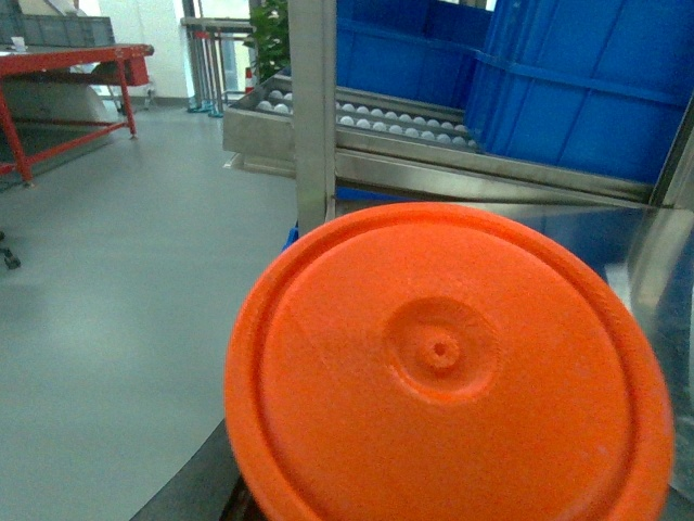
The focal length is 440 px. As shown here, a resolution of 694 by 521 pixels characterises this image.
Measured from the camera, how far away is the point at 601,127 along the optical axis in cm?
77.3

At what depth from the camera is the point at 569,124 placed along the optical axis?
2.550 feet

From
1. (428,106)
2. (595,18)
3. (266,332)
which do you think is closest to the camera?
(266,332)

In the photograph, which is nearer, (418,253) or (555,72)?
(418,253)

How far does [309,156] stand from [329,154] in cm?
3.2

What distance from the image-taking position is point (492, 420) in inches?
2.57

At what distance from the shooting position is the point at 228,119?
733 mm

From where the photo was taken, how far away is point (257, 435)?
6.4 cm

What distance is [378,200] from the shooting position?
2.437 feet

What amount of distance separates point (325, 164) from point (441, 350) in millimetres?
685

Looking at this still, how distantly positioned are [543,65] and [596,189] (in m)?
0.236

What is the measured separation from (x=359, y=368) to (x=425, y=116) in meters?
1.170

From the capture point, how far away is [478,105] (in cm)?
92.5

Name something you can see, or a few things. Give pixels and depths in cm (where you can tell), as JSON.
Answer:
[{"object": "big round orange capacitor", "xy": [445, 380], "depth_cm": 6.8}, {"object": "red-framed bench", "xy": [65, 65]}]

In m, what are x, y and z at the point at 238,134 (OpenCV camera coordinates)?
(-0.199, -0.232, 0.748)

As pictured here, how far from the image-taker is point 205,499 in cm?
6.6

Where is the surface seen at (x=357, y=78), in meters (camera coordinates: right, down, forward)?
(0.007, -0.515, 1.177)

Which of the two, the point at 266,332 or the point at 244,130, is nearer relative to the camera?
the point at 266,332
